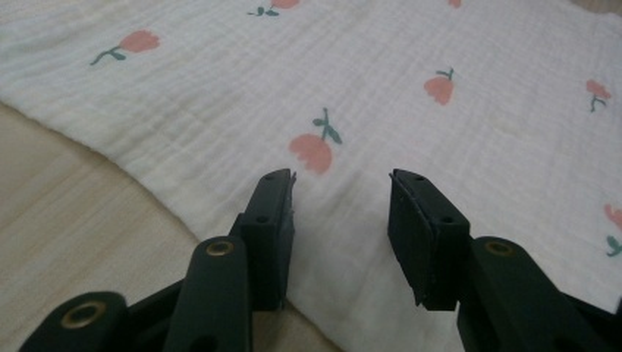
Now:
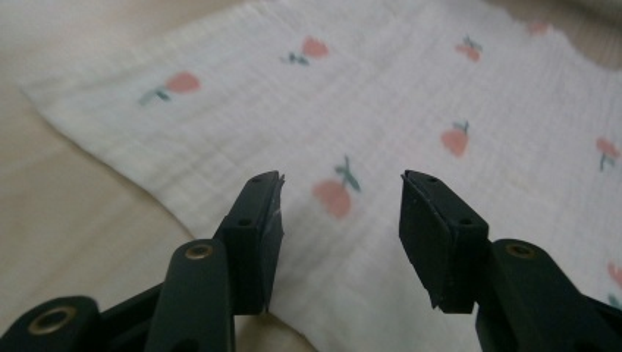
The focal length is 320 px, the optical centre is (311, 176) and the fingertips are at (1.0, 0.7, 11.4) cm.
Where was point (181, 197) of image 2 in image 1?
[142, 159]
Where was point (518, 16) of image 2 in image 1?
out of view
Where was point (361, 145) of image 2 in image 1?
[340, 96]
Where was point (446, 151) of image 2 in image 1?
[431, 99]
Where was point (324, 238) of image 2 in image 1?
[306, 196]
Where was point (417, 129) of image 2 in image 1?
[399, 78]
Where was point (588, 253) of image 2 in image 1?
[584, 195]
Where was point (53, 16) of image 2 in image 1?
out of view
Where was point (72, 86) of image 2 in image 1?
[9, 47]
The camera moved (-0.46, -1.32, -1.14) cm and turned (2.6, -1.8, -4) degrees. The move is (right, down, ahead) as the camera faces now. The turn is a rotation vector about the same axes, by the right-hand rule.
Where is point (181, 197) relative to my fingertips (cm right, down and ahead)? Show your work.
In image 1: (142, 159)
Lens distortion: small
Corrected for the turn = (142, 159) rotated by (-2.6, 1.8, 4) degrees = (156, 162)
Disparity in y = 162 − 197 = -35 px
Pixels from centre = 162 − 176 = -14 px
Depth = (focal length × move down − pixels from centre × move ahead) ÷ disparity = (320 × (-1.32) − (-14) × (-1.14)) ÷ (-35) = (-422.4 − 15.96) ÷ (-35) = -438.36 ÷ (-35) = 12.5 cm
Right of the camera = (x − centre x) × depth ÷ focal length = (181 − 311) × 12.5 ÷ 320 = -5.1 cm
Down from the camera = (y − centre y) × depth ÷ focal length = (197 − 176) × 12.5 ÷ 320 = 0.8 cm
From the fingertips = (right, down, depth) − fingertips = (-5.1, 0.8, 12.5) − (1.0, 0.7, 11.4) = (-6.1, 0.1, 1.1) cm
Would closing now pinch that exact spot? no
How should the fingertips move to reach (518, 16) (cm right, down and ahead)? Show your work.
In image 1: out of view, so can't triangulate
Depth ≈ 25.6 cm
Right of the camera ≈ 16.8 cm
Down from the camera ≈ -12.9 cm
From the fingertips = (right, down, depth) − fingertips = (16.8, -12.9, 25.6) − (1.0, 0.7, 11.4) = (15.8, -13.6, 14.2) cm
Would closing now pinch that exact spot? no
